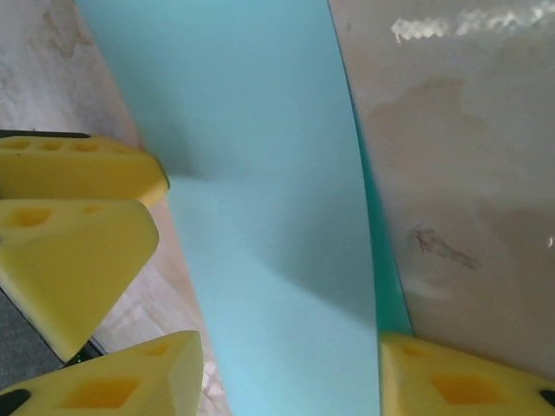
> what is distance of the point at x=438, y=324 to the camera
81 mm
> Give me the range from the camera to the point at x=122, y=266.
101 mm
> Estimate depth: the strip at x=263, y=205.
107 mm
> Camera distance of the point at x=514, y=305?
67 mm
